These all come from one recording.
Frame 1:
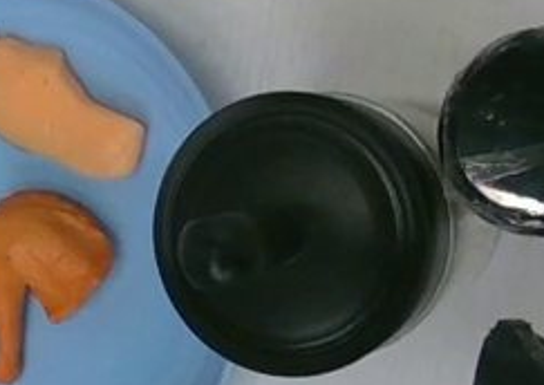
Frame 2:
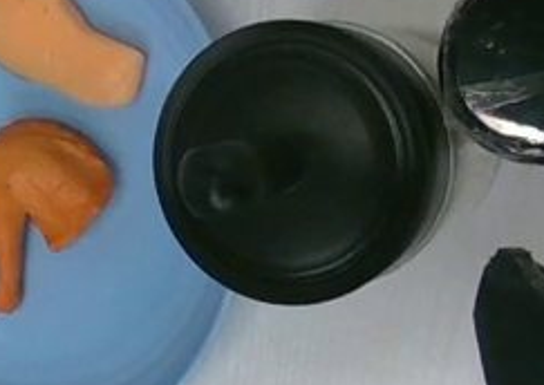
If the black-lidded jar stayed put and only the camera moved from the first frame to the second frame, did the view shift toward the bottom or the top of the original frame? the bottom
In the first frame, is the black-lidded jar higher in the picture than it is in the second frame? no
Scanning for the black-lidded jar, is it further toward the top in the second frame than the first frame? yes
